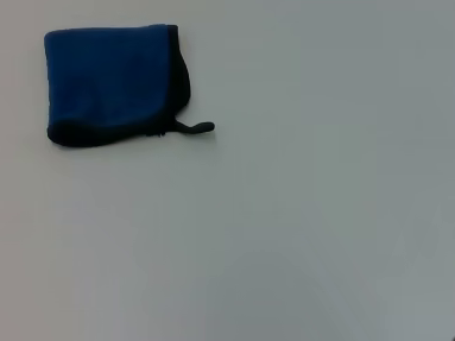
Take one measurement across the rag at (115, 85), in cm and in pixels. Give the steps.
Actual span ≈ 11.1 cm
Edge pixels: (49, 89), (189, 82)
Apparent span = √((189 − 49)² + (89 − 82)²) = 140 px
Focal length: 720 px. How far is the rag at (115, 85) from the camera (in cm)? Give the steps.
Depth = focal length × actual span ÷ apparent span = 720 × 11.1 ÷ 140 = 57.1 cm
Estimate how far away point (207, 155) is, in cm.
56.9
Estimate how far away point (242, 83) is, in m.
0.61
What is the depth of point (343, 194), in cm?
55.3
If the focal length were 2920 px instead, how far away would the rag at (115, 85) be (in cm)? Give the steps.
Depth = focal length × actual span ÷ apparent span = 2920 × 11.1 ÷ 140 = 231.5 cm
